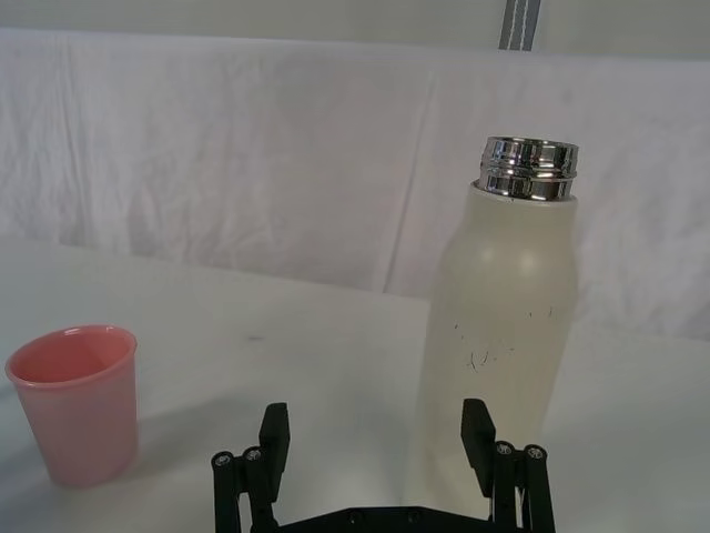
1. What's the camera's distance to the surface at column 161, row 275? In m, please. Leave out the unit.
0.604
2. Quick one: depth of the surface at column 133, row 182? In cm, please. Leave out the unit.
67.1
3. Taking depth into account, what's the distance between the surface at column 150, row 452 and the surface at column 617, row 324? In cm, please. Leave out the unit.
57.4
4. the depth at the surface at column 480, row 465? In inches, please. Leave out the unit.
6.0
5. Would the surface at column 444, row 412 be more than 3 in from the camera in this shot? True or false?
True.
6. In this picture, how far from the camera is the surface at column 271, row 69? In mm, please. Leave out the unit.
570
